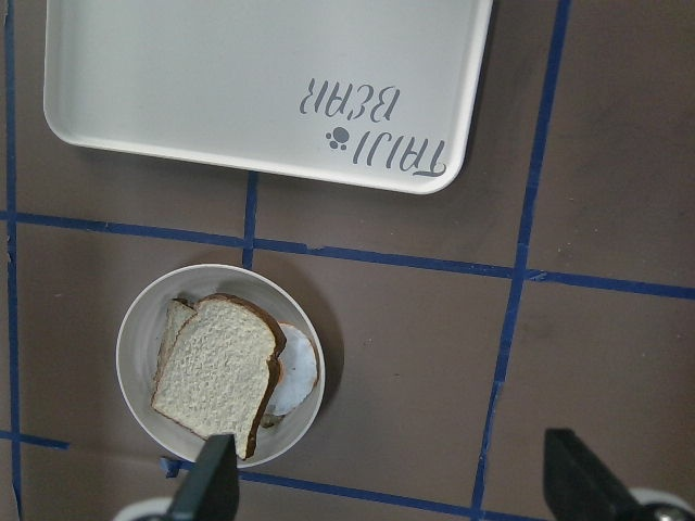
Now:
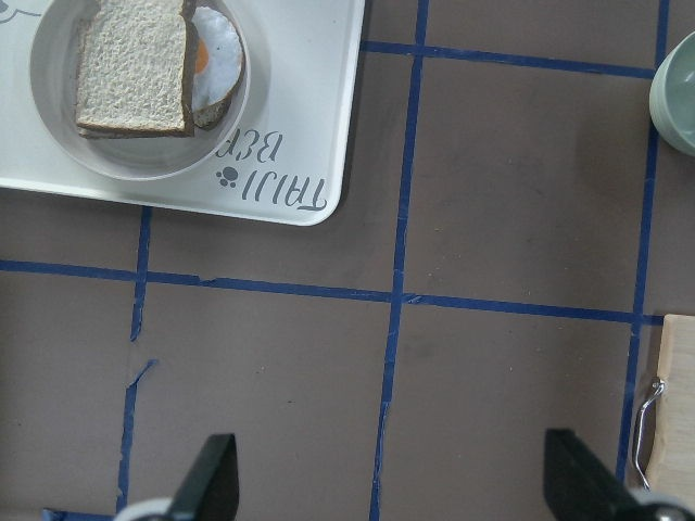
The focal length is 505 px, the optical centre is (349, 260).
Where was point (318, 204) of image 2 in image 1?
[437, 169]
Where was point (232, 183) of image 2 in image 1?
[343, 146]
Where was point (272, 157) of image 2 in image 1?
[387, 116]
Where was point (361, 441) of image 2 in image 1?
[470, 418]
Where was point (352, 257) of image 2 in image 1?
[471, 229]
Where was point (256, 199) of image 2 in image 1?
[368, 163]
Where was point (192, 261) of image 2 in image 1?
[300, 228]
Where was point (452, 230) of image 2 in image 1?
[589, 201]
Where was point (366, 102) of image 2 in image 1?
[498, 49]
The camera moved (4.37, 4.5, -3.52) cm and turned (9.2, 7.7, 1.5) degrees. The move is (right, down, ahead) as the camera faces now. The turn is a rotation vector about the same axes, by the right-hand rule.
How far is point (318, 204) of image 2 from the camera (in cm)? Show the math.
Match in image 1: (437, 169)
Lens distortion: small
Without the rotation = (437, 169) rotated by (-9.2, -7.7, -1.5) degrees = (366, 251)
Disparity in x = 366 - 318 = 48 px
Pixels from centre = 366 - 349 = 17 px
Depth = (focal length · move right - pixels from centre · move ahead) / disparity = (505 · 4.37 - 17 · (-3.52)) / 48 = (2206.85 - (-59.84)) / 48 = 2266.69 / 48 = 47.2 cm
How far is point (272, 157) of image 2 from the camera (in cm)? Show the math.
Match in image 1: (387, 116)
Lens distortion: small
Without the rotation = (387, 116) rotated by (-9.2, -7.7, -1.5) degrees = (316, 201)
Disparity in x = 316 - 272 = 44 px
Pixels from centre = 316 - 349 = -33 px
Depth = (focal length · move right - pixels from centre · move ahead) / disparity = (505 · 4.37 - (-33) · (-3.52)) / 44 = (2206.85 - 116.16) / 44 = 2090.69 / 44 = 47.5 cm
